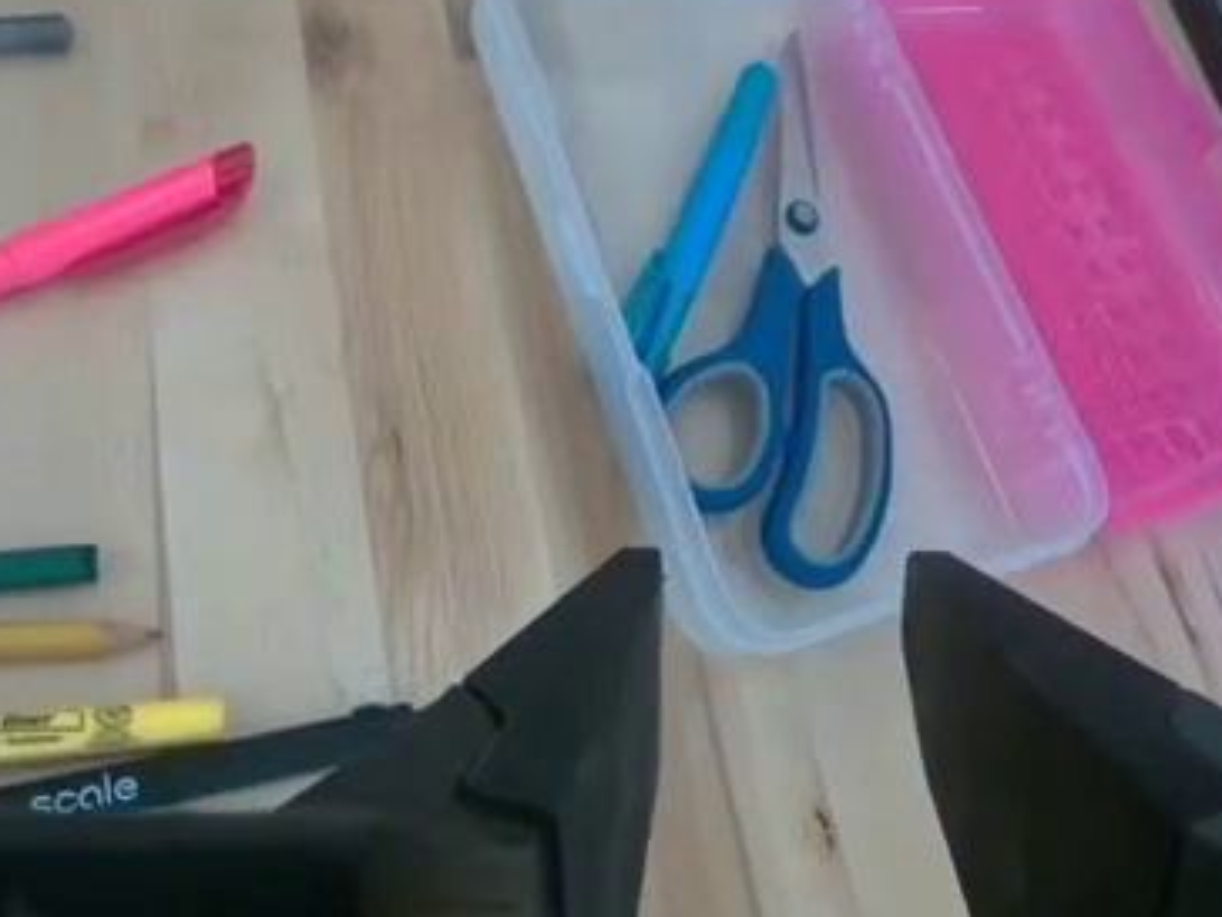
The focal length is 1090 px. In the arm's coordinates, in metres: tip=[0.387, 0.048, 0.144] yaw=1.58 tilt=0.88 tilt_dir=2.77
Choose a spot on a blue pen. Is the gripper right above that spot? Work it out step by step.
Blue pen: pixel (696, 209)
Going straight down, the gripper lands at: (437, 765)
Error right in the picture ≈ 0.057 m
Error up in the picture ≈ 0.157 m
Picture right, in the arm's axes = (cos(yaw), sin(yaw)) = (cos(1.58), sin(1.58)) = (-0.009, 1.000)
Picture up, in the arm's axes = (-sin(yaw), cos(yaw)) = (-1.000, -0.009)
Move = error right * picture right + error up * picture up = 0.057 * (-0.009, 1.000) + 0.157 * (-1.000, -0.009) = (-0.158, 0.056) m
New position = tip + move = (0.387, 0.048) + (-0.158, 0.056) = (0.229, 0.104) m
Distance to move = sqrt((-0.158)^2 + 0.056^2) = 0.168 m
Lined up (within 0.02 m)? 0.168 >= 0.02, so no
